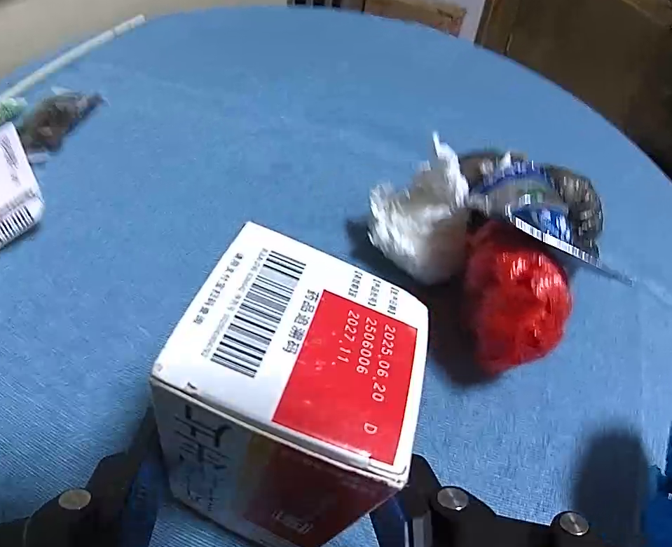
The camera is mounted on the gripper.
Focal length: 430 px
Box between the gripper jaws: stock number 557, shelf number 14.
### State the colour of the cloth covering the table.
The tablecloth is blue.

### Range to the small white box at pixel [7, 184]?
The camera depth at the small white box at pixel [7, 184] is 196mm.

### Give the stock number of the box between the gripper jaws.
557

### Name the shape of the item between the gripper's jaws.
Rectangular box

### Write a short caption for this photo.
Gripper at a small medicine box

